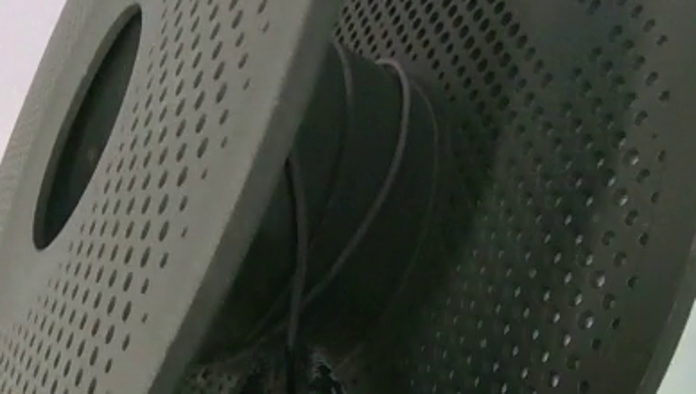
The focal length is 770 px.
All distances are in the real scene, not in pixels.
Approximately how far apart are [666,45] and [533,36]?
0.036m

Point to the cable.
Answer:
[302,228]

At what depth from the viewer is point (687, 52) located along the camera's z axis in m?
0.126

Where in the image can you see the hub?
[363,183]

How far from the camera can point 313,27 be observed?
9.5cm

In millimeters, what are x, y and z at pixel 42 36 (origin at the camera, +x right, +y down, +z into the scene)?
(-252, -131, 632)

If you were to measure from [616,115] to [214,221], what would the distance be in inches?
3.01

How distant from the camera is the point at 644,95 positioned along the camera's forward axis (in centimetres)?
13.2

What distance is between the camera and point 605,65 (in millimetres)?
144

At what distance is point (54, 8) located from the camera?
25.19 inches

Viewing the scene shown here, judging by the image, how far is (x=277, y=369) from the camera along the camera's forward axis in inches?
4.96

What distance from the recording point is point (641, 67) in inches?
5.30

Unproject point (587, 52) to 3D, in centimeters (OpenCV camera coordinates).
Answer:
(4.4, -2.6, 14.9)

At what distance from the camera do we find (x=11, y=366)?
15.4cm
